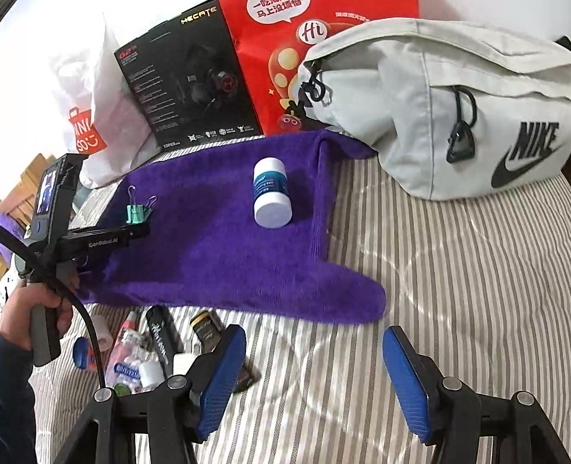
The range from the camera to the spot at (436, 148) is 19 centimetres.
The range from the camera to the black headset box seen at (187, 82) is 35 centimetres.
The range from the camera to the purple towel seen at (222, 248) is 27 centimetres.
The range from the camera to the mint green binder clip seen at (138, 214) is 34 centimetres.
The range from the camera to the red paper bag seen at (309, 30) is 24 centimetres.
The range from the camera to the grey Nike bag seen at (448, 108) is 17 centimetres.
